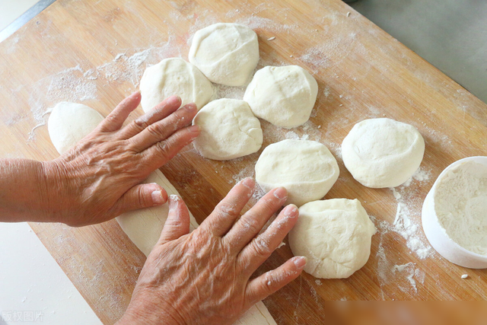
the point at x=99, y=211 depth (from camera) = 44.6 centimeters
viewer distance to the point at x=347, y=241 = 43.3 centimeters
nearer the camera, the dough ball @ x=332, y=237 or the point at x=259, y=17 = the dough ball @ x=332, y=237
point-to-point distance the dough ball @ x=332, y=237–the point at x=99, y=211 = 23.3 centimeters
